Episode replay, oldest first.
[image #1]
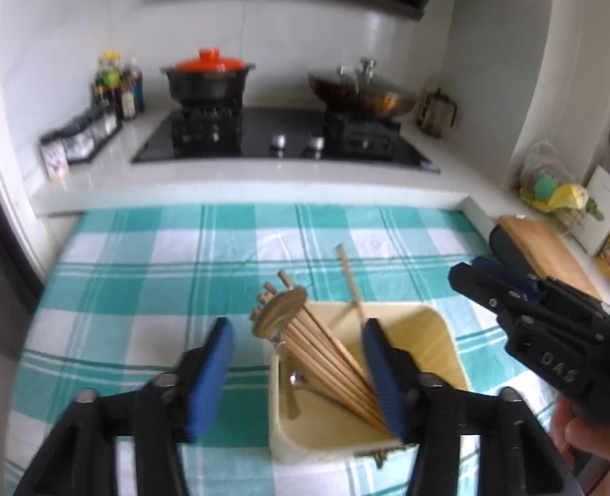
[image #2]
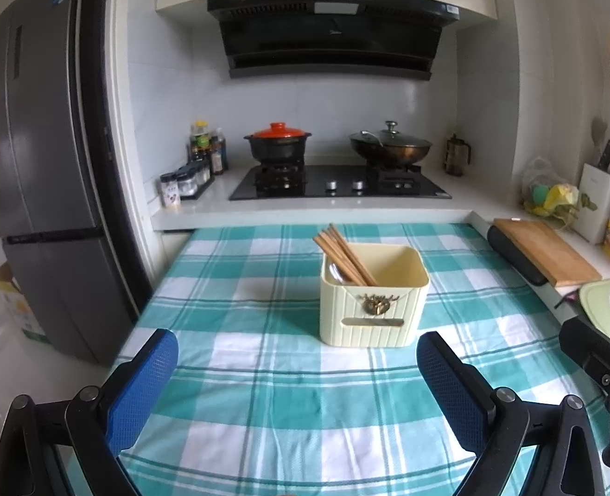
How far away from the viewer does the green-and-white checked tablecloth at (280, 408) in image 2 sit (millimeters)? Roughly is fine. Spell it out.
Three hundred forty-nine millimetres.
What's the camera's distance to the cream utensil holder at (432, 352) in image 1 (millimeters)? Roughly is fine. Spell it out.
Two hundred forty-seven millimetres.
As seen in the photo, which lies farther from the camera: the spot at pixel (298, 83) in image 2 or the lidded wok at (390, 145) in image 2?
The spot at pixel (298, 83) in image 2.
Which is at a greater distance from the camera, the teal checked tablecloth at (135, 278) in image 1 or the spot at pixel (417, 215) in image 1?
The spot at pixel (417, 215) in image 1.
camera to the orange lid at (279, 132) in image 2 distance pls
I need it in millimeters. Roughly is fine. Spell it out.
Nine hundred sixty-three millimetres.
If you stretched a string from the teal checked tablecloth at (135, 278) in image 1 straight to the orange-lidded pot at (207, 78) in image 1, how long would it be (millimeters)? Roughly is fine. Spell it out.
Four hundred eighty-one millimetres.
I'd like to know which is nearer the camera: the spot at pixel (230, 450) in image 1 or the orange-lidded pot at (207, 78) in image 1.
The spot at pixel (230, 450) in image 1.
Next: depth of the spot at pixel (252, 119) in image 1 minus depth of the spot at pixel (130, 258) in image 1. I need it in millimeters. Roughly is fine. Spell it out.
Three hundred seventy-four millimetres.
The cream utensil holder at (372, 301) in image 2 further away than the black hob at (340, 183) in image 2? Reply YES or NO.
NO.
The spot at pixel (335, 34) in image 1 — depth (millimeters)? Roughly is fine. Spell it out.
Eight hundred two millimetres.
